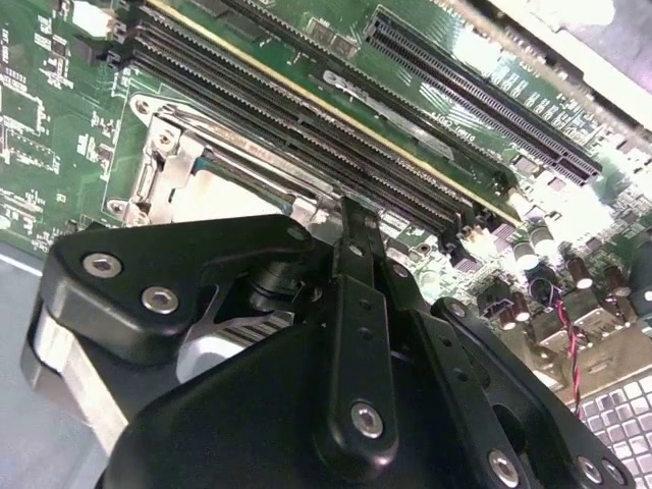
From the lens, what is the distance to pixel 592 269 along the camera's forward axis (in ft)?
0.56

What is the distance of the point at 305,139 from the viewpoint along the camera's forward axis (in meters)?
0.15

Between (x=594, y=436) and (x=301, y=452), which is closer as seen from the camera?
(x=301, y=452)

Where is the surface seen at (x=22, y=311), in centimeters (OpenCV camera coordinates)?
(-15.1, 3.5, 19.9)

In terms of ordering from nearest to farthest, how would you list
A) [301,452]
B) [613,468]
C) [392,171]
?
[301,452] < [613,468] < [392,171]

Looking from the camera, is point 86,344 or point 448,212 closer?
point 86,344

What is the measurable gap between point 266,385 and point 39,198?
7.04 inches

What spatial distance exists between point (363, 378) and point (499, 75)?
0.11 m

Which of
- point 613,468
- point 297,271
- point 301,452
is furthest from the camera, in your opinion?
point 297,271

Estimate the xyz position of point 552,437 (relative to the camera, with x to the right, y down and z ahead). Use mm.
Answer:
(49, 42, 85)

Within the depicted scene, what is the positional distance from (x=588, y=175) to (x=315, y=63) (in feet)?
0.32

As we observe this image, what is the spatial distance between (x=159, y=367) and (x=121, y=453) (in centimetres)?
2.1

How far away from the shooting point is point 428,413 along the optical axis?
0.08 m

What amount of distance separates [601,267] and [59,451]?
245 mm

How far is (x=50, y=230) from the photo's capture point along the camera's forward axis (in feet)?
0.67

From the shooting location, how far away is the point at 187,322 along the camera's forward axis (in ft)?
0.24

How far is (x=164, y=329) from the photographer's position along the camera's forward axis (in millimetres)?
69

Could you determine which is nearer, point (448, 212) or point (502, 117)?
point (502, 117)

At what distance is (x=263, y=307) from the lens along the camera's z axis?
111 mm

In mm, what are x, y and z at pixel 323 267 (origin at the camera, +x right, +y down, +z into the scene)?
(0, 8, 121)

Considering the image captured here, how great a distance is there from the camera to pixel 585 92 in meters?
0.06

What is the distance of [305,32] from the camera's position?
5.05 inches

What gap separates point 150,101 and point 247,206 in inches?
2.08
